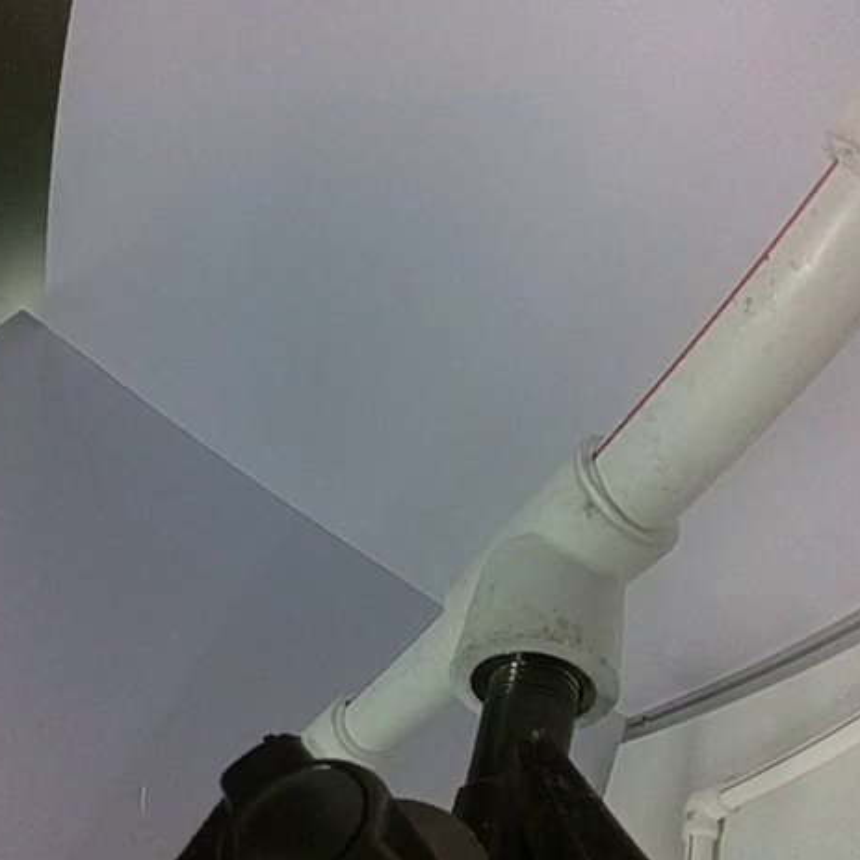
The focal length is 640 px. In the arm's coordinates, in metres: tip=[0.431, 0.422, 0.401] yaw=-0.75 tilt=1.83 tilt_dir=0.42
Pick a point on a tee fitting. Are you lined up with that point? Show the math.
Tee fitting: pixel (541, 595)
Where the gripper would land if lowered straight down: (474, 796)
Offset right in the image ≈ 0.031 m
Offset up in the image ≈ 0.036 m
Image right, in the arm's axes = (cos(yaw), sin(yaw)) = (cos(-0.75), sin(-0.75)) = (0.732, -0.682)
Image up, in the arm's axes = (-sin(yaw), cos(yaw)) = (0.682, 0.732)
Move = offset right × image right + offset up × image up = 0.031 × (0.732, -0.682) + 0.036 × (0.682, 0.732) = (0.047, 0.005) m
Goal = tip + move = (0.431, 0.422) + (0.047, 0.005) = (0.478, 0.427) m
Length of the move = √(0.047² + 0.005²) = 0.047 m
Lined up (within 0.02 m)? 0.047 ≥ 0.02, so no
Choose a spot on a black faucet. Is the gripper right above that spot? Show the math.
Black faucet: pixel (541, 682)
Where the gripper would land if lowered straight down: (474, 796)
Offset right in the image ≈ 0.017 m
Offset up in the image ≈ 0.028 m
Image right, in the arm's axes = (cos(yaw), sin(yaw)) = (cos(-0.75), sin(-0.75)) = (0.732, -0.682)
Image up, in the arm's axes = (-sin(yaw), cos(yaw)) = (0.682, 0.732)
Move = offset right × image right + offset up × image up = 0.017 × (0.732, -0.682) + 0.028 × (0.682, 0.732) = (0.032, 0.009) m
Goal = tip + move = (0.431, 0.422) + (0.032, 0.009) = (0.463, 0.431) m
Length of the move = √(0.032² + 0.009²) = 0.033 m
Lined up (within 0.02 m)? 0.033 ≥ 0.02, so no
